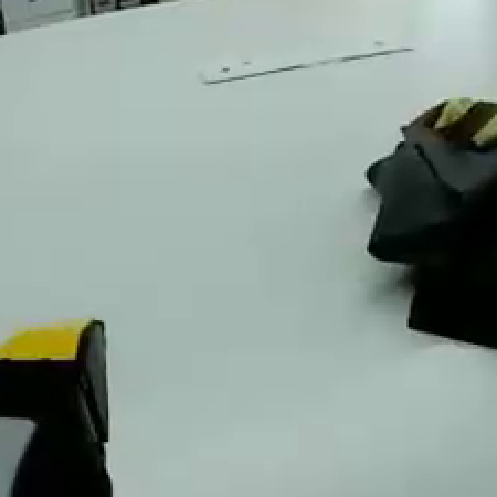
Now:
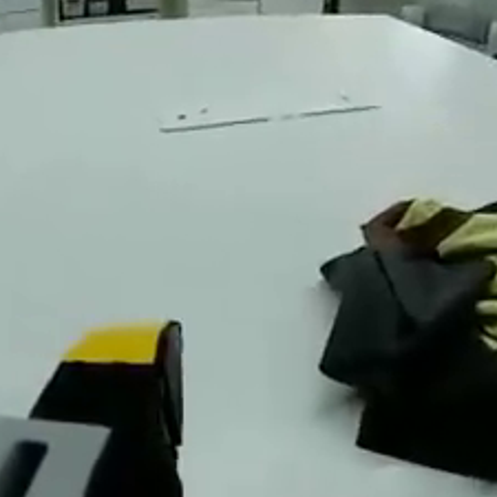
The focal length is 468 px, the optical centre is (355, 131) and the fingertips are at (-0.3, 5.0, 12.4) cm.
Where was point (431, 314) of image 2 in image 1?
[473, 185]
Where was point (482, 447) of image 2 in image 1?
out of view
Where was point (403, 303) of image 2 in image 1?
[445, 181]
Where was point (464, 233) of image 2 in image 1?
out of view
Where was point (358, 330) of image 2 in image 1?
[404, 207]
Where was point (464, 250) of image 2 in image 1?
out of view
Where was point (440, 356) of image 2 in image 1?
[484, 232]
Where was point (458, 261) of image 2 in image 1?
[494, 148]
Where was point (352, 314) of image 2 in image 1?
[397, 197]
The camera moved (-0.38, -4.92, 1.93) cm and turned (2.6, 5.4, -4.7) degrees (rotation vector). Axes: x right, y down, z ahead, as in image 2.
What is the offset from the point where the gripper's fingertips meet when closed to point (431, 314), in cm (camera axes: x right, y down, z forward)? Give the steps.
Match in image 1: (473, 185)
Lens distortion: too large to triangulate
Depth by eye ≈ 22.6 cm
Right of the camera ≈ 3.9 cm
Down from the camera ≈ 9.4 cm
Offset = (right, down, depth) − fingertips = (3.9, 9.4, 22.6) − (-0.3, 5.0, 12.4) = (4.2, 4.4, 10.2) cm
Is that point where the fingertips would close? no
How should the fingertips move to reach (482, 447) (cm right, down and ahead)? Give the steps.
Match in image 1: out of view, so can't triangulate
Depth by eye ≈ 19.6 cm
Right of the camera ≈ 6.6 cm
Down from the camera ≈ 16.4 cm
Offset = (right, down, depth) − fingertips = (6.6, 16.4, 19.6) − (-0.3, 5.0, 12.4) = (6.9, 11.4, 7.2) cm
Is that point where the fingertips would close? no
